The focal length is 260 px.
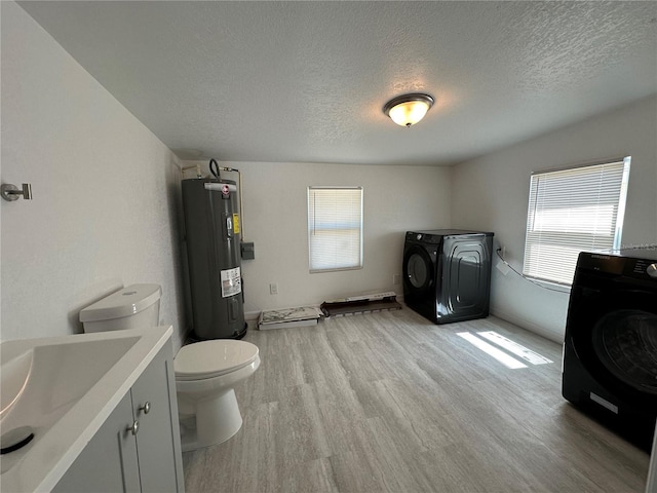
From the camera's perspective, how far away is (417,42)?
1086mm

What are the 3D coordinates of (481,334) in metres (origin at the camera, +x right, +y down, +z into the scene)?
(1.57, 0.90, 2.66)

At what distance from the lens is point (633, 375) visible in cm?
135

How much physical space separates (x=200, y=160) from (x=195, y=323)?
175 centimetres

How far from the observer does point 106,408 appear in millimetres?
555

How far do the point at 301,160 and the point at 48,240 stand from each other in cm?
245

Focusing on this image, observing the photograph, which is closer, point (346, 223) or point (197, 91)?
point (197, 91)

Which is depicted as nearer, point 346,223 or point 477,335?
point 477,335

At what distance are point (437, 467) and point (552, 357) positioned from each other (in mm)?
1625

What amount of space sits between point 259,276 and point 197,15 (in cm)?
257

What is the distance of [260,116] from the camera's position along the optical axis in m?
1.76

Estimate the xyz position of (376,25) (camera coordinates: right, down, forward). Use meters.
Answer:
(0.18, -0.84, 0.99)

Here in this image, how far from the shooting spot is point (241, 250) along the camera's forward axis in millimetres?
2969

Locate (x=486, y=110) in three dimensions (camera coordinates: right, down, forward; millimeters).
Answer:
(1086, -937, 1797)

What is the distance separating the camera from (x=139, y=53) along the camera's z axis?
110 cm

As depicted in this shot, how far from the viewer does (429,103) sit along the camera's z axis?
1.58m

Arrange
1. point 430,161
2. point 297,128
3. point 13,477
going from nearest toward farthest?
point 13,477 → point 297,128 → point 430,161

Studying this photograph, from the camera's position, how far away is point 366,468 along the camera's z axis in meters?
1.28

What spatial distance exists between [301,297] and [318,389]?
154 cm

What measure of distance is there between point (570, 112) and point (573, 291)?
133 centimetres

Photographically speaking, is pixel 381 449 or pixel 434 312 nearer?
pixel 381 449

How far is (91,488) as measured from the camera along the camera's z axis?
1.72 feet

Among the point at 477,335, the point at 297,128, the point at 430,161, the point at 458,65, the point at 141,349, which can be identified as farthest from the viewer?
the point at 430,161
